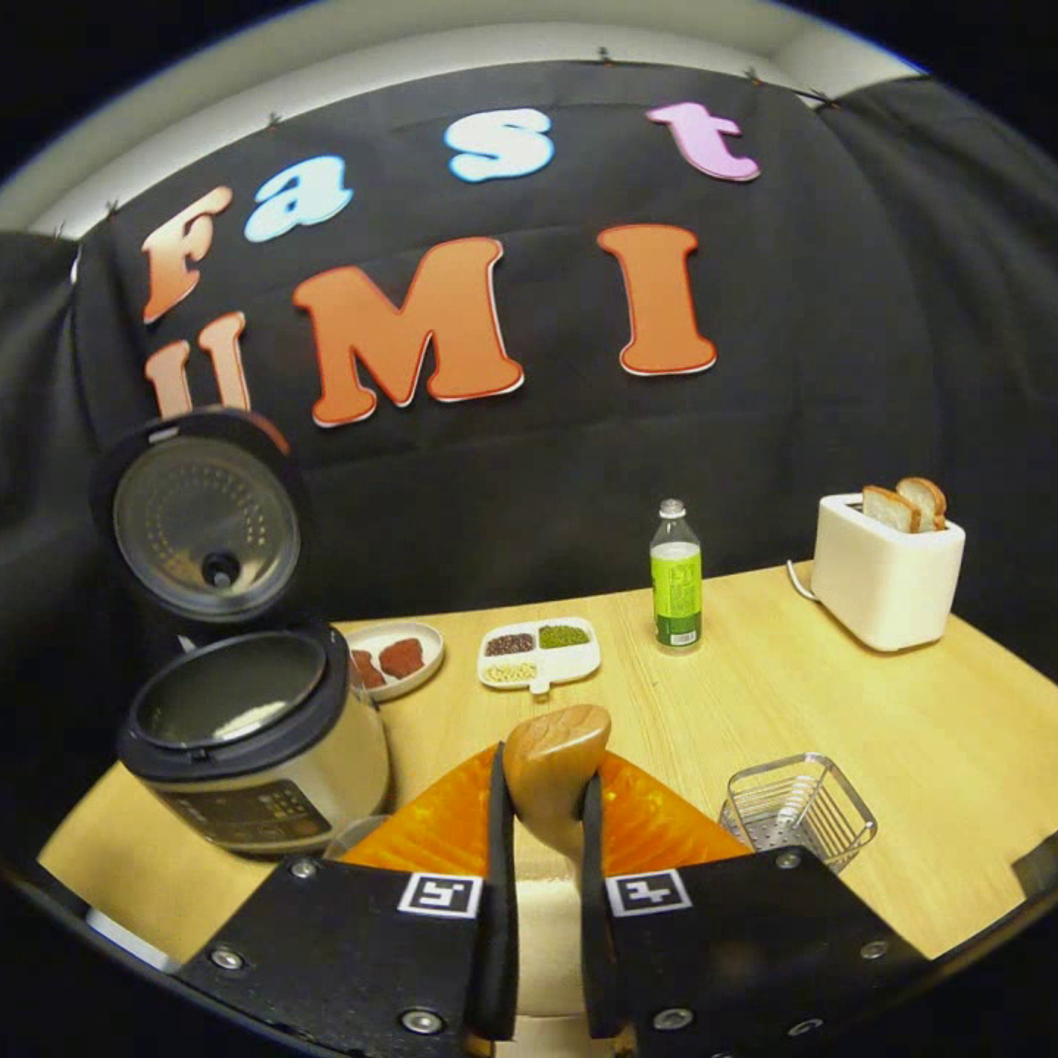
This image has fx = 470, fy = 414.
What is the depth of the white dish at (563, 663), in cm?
61.4
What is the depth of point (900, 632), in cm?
41.3
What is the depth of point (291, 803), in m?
0.26
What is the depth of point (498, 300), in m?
0.66
